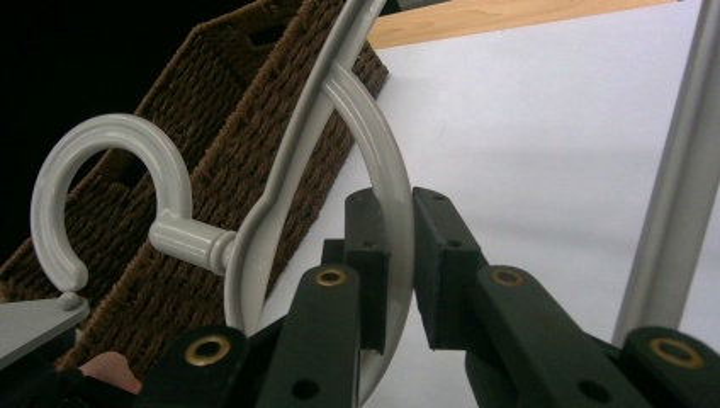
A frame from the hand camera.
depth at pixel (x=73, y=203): 42 centimeters
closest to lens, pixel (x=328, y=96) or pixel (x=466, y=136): pixel (x=328, y=96)
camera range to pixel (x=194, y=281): 27 centimeters
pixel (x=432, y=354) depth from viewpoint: 23 centimeters
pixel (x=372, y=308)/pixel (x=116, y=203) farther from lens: pixel (x=116, y=203)
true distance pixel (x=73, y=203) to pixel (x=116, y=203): 4 centimeters
